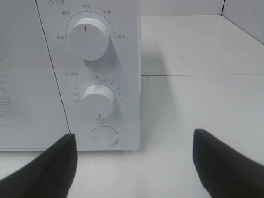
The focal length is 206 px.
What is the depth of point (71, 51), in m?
0.214
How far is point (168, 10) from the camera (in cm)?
98.7
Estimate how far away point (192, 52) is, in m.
0.630
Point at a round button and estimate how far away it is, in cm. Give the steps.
Pixel: (104, 135)
Endpoints: (91, 133), (118, 136)
Apparent size = √((118 - 91)² + (136 - 133)²) = 27 px
Real size ≈ 3.6 cm
Depth = focal length × real size / apparent size = 206 × 3.6 / 27 = 27.5 cm
